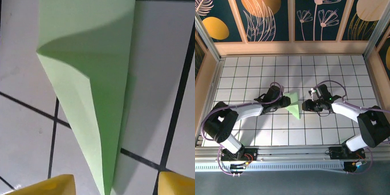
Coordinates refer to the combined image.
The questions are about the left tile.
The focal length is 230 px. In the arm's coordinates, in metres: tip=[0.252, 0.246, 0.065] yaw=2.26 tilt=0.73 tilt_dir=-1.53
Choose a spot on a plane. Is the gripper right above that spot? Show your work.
Plane: pixel (94, 65)
Going straight down, the gripper lands at: (167, 154)
Offset right in the image ≈ -0.052 m
Offset up in the image ≈ 0.057 m
Image right, in the arm's axes = (cos(yaw), sin(yaw)) = (cos(2.26), sin(2.26)) = (-0.636, 0.772)
Image up, in the arm's axes = (-sin(yaw), cos(yaw)) = (-0.772, -0.636)
Move = offset right · image right + offset up · image up = -0.052 · (-0.636, 0.772) + 0.057 · (-0.772, -0.636) = (-0.011, -0.076) m
New position = tip + move = (0.252, 0.246) + (-0.011, -0.076) = (0.241, 0.170) m
Length of the move = √((-0.011)² + (-0.076)²) = 0.077 m
Lined up (within 0.02 m)? 0.077 ≥ 0.02, so no
